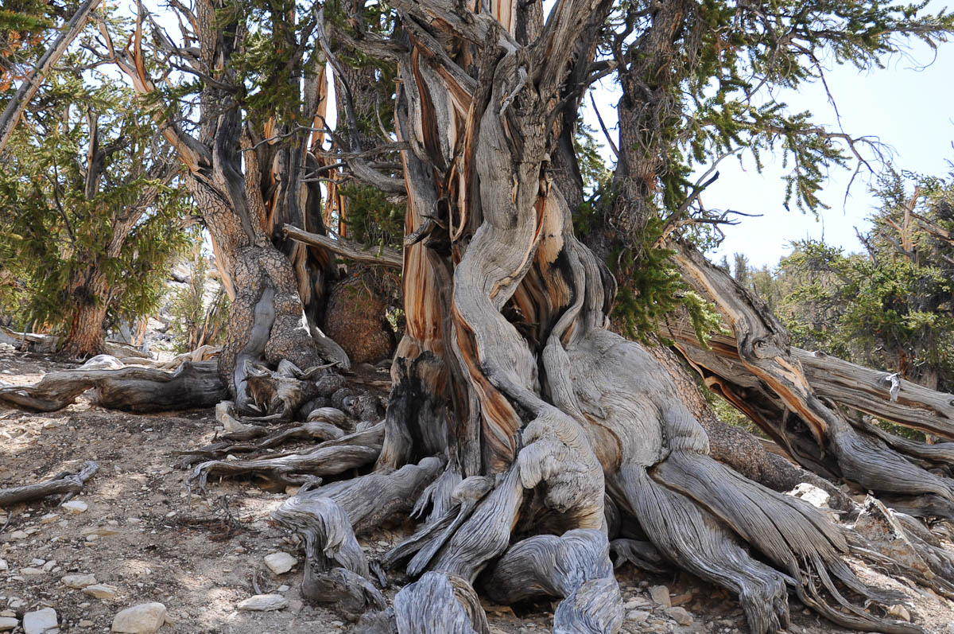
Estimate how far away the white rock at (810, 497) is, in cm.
474.6
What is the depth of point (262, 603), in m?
2.80
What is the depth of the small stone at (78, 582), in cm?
279.7
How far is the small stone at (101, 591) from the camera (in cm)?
270.3
